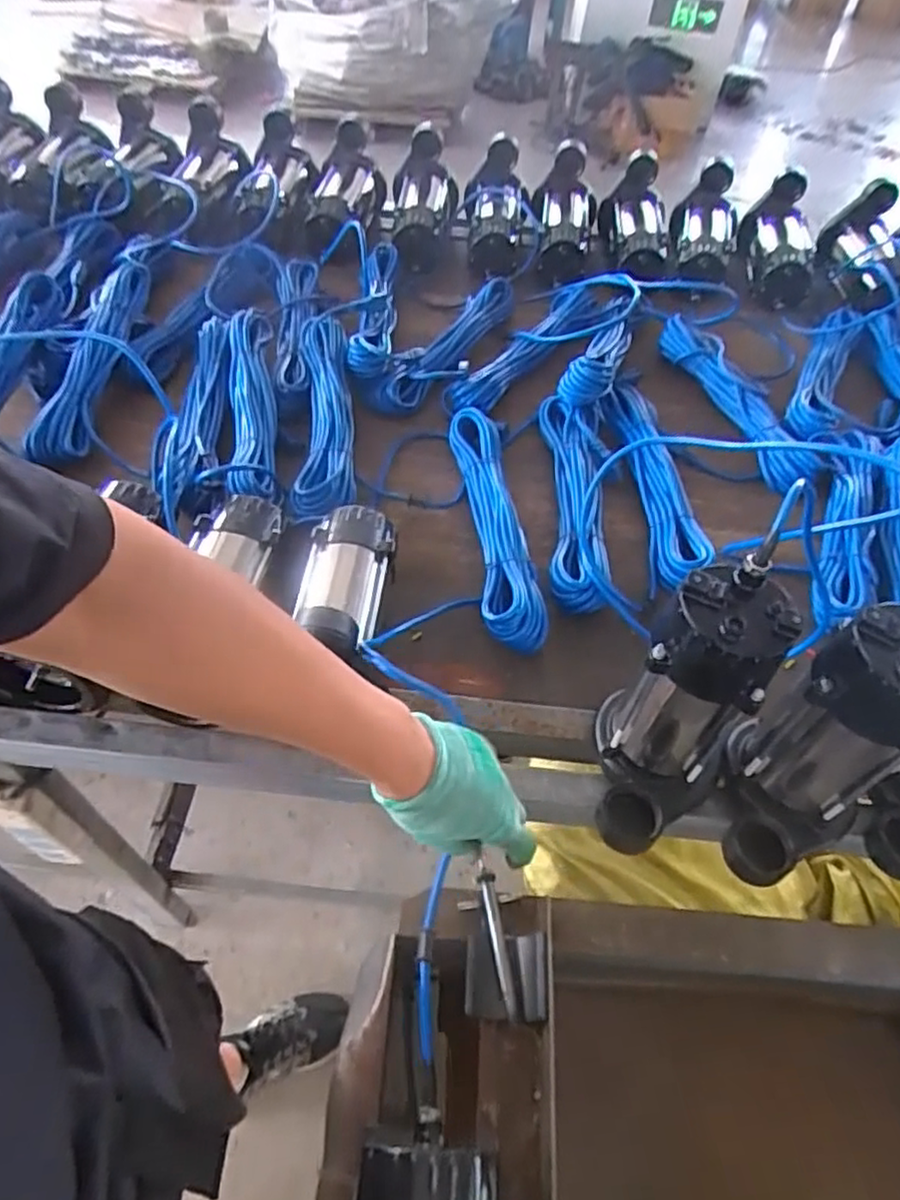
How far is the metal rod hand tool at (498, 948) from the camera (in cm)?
55.0
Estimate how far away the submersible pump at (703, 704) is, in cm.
56.0
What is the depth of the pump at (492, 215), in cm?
117.7
